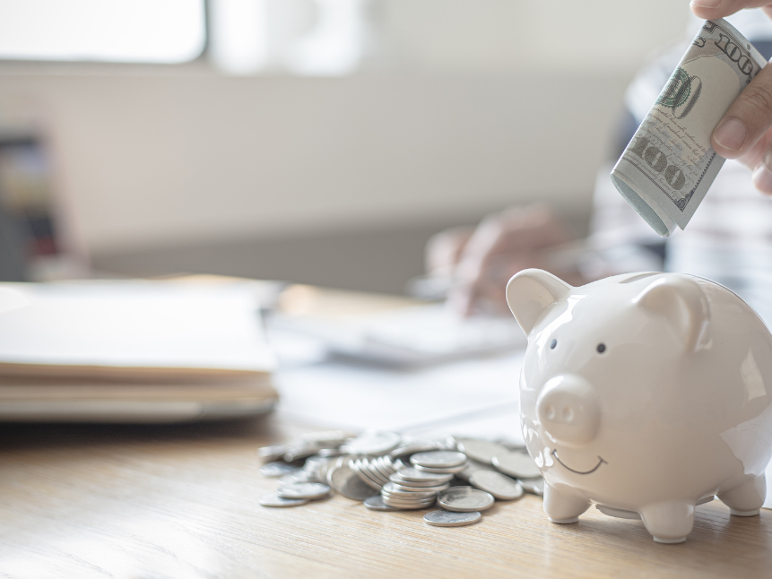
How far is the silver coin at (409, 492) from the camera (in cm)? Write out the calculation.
Edge pixels: (381, 489), (439, 493)
Real size ≈ 3.5 cm
Apparent size = √((439 − 381)² + (493 − 489)²) = 58 px
Focal length ≈ 840 px
Depth = focal length × real size / apparent size = 840 × 3.5 / 58 = 50.7 cm
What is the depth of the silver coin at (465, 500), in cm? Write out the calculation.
Edge pixels: (436, 498), (494, 498)
Real size ≈ 3.5 cm
Apparent size = 494 − 436 = 58 px
Depth = focal length × real size / apparent size = 840 × 3.5 / 58 = 50.7 cm
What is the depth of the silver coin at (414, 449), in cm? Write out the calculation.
Edge pixels: (389, 456), (436, 444)
Real size ≈ 3.2 cm
Apparent size = √((436 − 389)² + (456 − 444)²) = 49 px
Depth = focal length × real size / apparent size = 840 × 3.2 / 49 = 54.9 cm
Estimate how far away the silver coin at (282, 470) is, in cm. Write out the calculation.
Edge pixels: (261, 474), (299, 467)
Real size ≈ 2.8 cm
Apparent size = √((299 − 261)² + (474 − 467)²) = 39 px
Depth = focal length × real size / apparent size = 840 × 2.8 / 39 = 60.3 cm
